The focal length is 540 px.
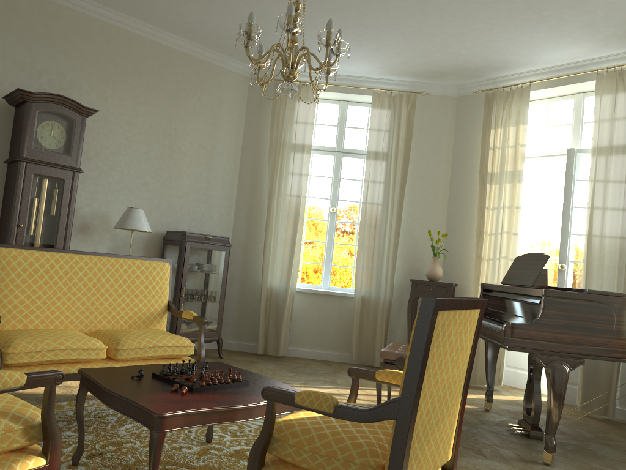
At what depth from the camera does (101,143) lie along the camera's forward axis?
5742 millimetres

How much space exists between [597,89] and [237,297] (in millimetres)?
4664

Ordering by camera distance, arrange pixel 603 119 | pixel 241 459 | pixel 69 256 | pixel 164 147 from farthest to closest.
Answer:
pixel 164 147 → pixel 603 119 → pixel 69 256 → pixel 241 459

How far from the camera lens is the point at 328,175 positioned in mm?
7242

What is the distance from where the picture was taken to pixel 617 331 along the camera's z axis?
358 centimetres

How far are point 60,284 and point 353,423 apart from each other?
2490 mm

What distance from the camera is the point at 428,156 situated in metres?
6.90

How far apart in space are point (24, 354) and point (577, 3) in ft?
16.2

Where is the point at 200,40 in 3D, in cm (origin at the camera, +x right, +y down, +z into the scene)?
(-129, -224, 624)

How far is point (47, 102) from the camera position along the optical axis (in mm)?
4895

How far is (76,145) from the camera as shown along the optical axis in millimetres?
5083

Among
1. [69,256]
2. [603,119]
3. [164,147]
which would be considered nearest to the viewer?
[69,256]

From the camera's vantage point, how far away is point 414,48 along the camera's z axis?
5855mm

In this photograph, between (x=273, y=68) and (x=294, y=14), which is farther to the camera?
(x=273, y=68)

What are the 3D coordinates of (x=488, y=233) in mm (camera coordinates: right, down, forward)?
(2015, -18, 6238)

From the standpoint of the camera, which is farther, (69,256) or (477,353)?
(477,353)

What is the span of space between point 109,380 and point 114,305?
1.36 metres

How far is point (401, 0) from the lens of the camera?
487cm

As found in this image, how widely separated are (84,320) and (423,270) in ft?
14.1

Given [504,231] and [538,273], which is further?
[504,231]

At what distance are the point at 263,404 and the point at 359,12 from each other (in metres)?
4.00

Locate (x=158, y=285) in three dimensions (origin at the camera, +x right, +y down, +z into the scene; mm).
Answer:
(-1187, 386, 4152)

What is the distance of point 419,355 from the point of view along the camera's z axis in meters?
1.69
